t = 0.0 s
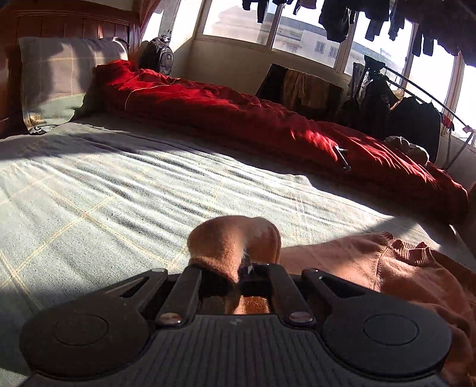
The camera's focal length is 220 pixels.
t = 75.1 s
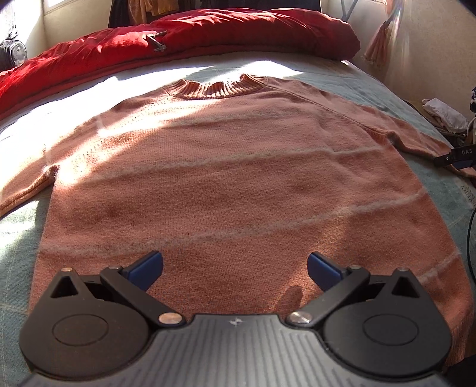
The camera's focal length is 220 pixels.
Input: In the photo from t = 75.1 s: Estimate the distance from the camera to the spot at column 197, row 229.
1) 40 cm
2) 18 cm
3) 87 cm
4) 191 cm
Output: 2)
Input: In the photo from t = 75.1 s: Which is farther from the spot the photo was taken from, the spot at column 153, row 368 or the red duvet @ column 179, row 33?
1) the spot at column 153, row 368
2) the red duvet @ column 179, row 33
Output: 2)
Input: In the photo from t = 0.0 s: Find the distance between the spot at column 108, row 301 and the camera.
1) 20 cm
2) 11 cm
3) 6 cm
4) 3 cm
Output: 3)
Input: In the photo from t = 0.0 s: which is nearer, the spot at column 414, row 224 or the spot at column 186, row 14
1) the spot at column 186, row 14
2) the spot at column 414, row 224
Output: 2)
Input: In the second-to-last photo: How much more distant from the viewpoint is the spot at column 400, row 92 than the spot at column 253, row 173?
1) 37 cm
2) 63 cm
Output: 2)
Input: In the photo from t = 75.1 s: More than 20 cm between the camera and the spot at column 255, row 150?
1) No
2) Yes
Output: 2)
